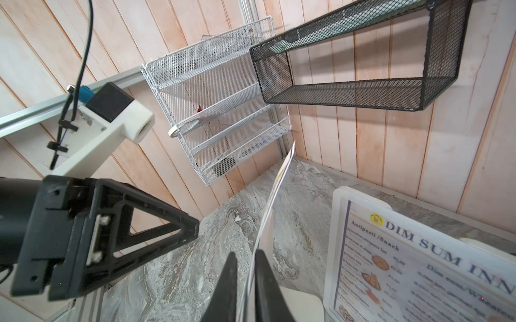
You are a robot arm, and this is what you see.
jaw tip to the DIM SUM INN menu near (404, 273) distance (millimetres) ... 192
